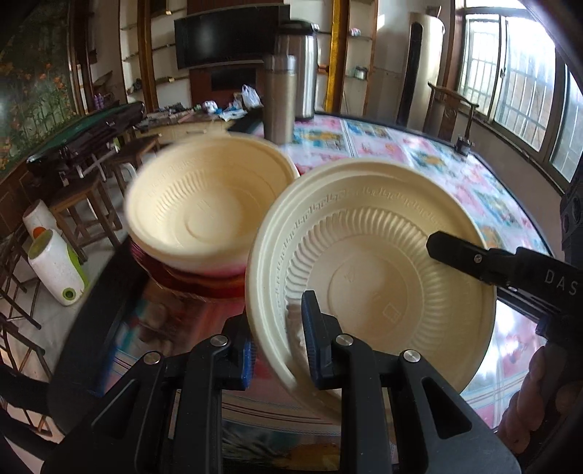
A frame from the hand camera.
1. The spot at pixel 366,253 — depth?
14.2 cm
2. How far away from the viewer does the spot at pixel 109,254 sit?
112.9 cm
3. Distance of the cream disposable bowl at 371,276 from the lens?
13.8 cm
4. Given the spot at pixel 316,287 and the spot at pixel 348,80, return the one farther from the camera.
the spot at pixel 348,80
